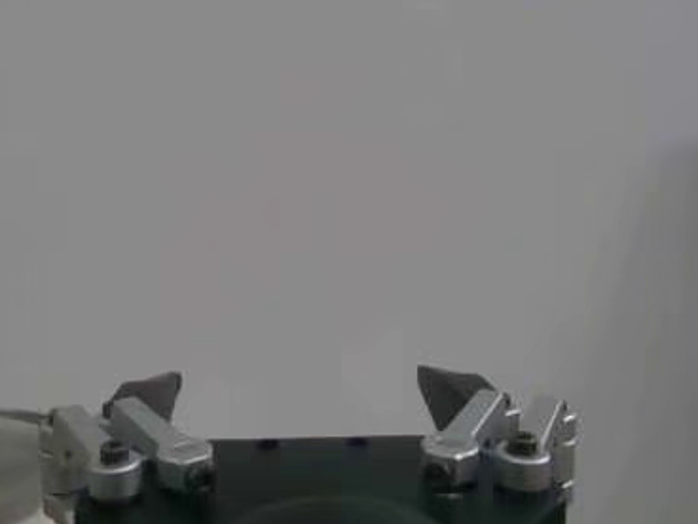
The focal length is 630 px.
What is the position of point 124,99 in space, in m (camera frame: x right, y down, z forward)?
(-0.229, -0.165, 0.613)

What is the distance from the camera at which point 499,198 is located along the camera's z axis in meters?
0.65

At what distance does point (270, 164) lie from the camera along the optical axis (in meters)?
0.63

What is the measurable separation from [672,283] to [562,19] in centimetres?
28.9

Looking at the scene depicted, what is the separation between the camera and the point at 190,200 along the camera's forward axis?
2.026 ft

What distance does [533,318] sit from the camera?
0.64m

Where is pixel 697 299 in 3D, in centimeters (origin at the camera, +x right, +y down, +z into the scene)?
(34.5, 3.7, 66.0)

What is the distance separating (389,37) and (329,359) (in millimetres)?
332

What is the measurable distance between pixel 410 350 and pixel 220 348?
0.19m

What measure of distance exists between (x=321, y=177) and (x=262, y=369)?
200 mm

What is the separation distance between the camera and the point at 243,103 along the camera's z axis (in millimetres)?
625

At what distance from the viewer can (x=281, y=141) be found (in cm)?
62.8

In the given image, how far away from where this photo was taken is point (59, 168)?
606 mm

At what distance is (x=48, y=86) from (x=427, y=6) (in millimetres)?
397

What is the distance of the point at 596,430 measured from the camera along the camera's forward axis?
64.6cm

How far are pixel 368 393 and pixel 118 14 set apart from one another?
1.513 feet

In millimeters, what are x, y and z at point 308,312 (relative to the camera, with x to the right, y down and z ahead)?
(-42, 50, 625)

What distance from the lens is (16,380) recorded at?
59.7 cm
